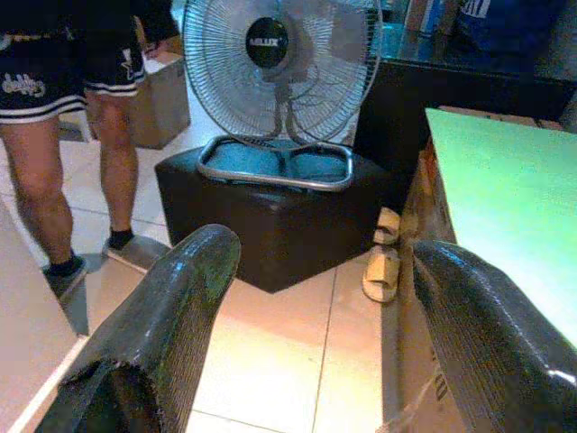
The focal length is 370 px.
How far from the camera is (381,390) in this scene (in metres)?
0.808

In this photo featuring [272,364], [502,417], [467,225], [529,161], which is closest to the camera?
[502,417]

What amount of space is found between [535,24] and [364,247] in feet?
2.546

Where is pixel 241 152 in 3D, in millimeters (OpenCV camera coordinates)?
(-138, -174, 940)

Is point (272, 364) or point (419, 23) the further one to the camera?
point (419, 23)

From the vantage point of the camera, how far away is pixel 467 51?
1015 millimetres

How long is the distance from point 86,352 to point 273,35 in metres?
0.726

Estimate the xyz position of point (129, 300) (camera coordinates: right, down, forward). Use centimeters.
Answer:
(-3.1, 1.5, 6.8)

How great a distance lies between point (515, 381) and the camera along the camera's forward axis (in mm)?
60

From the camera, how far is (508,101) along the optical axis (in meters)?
0.928

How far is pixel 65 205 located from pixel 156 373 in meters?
0.921

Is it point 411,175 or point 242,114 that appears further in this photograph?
point 411,175

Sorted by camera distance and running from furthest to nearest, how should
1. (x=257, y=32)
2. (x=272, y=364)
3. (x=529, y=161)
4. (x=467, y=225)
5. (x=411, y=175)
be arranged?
1. (x=411, y=175)
2. (x=272, y=364)
3. (x=257, y=32)
4. (x=529, y=161)
5. (x=467, y=225)

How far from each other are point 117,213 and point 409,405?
820mm

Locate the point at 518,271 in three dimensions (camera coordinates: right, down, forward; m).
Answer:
(0.232, 0.054, 0.379)

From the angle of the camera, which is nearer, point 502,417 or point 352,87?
point 502,417

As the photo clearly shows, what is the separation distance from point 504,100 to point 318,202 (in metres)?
0.553

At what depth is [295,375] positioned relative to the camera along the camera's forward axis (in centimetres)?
82.3

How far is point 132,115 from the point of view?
827 mm

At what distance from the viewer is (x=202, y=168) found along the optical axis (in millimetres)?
853

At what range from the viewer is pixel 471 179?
50.4 centimetres

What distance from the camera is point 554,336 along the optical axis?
0.200 ft

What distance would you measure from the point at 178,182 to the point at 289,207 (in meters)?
0.299
